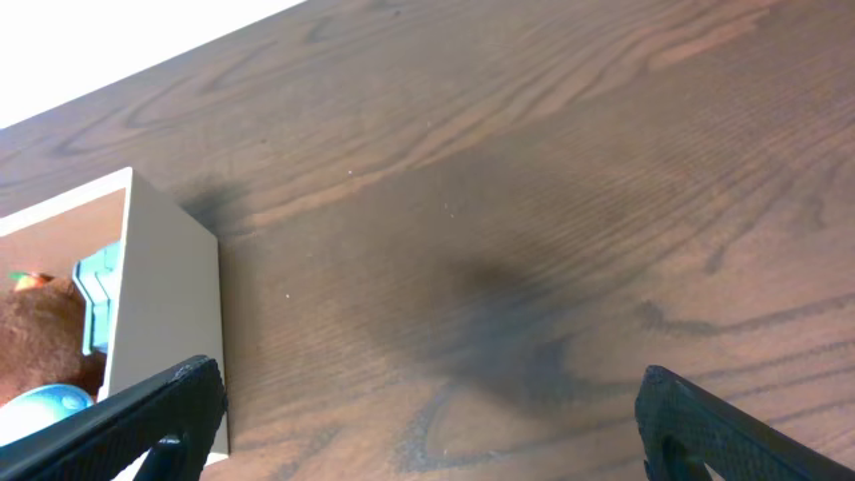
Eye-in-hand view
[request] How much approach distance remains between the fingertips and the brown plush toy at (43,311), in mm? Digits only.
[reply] 175
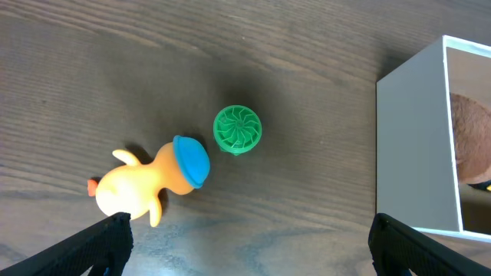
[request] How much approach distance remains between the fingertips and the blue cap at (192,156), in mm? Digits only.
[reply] 128
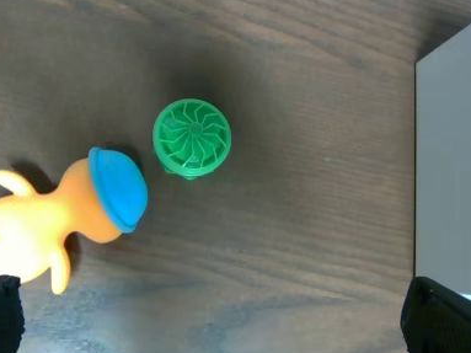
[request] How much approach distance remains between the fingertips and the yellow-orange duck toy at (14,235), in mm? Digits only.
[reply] 99
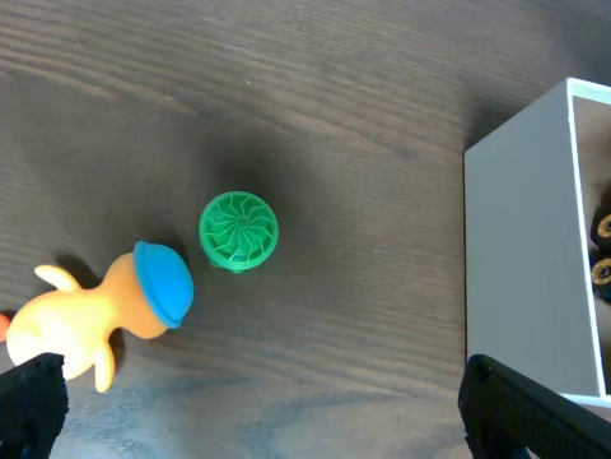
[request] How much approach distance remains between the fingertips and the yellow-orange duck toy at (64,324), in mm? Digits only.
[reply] 101
